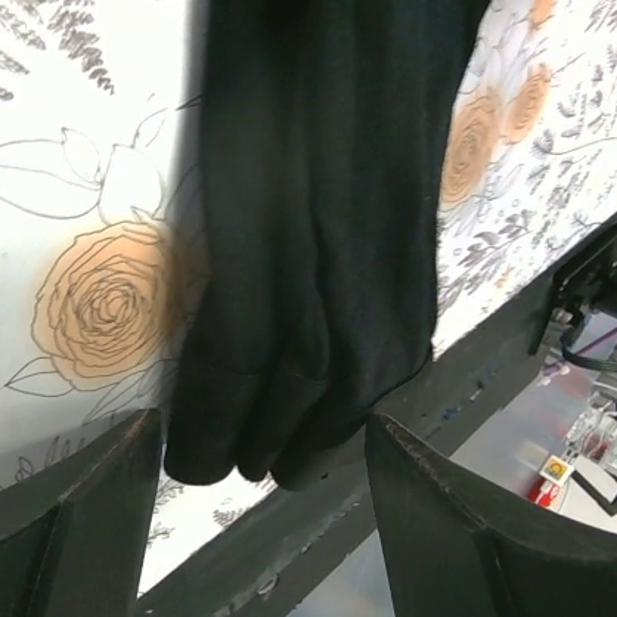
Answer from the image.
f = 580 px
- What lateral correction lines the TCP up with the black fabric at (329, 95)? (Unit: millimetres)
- right: 13 millimetres
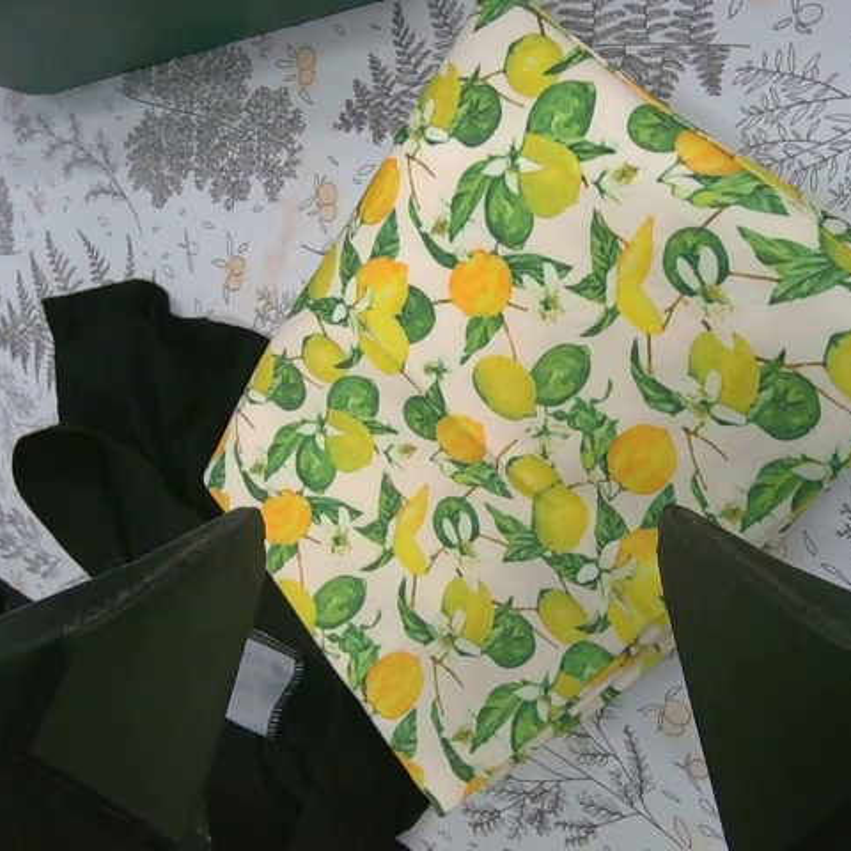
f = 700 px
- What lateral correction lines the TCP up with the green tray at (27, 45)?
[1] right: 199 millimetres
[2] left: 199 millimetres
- [2]
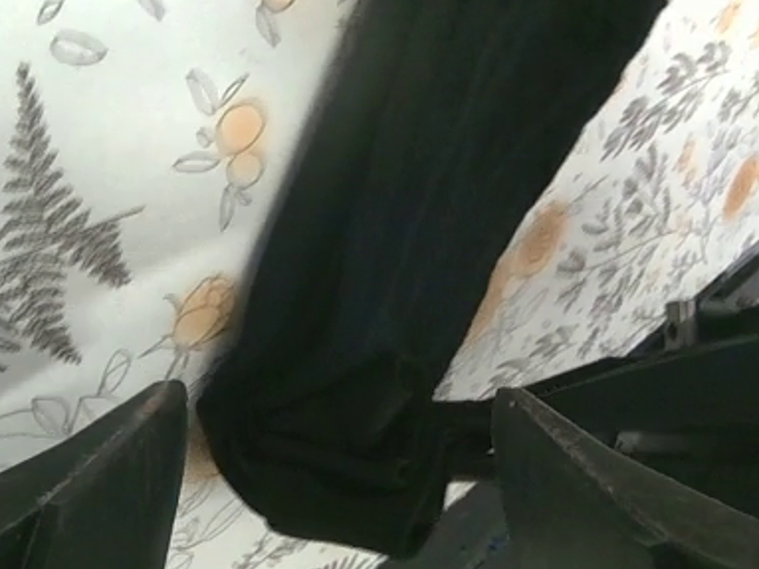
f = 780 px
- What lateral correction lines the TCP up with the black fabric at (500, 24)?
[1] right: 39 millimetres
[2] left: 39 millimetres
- [1]
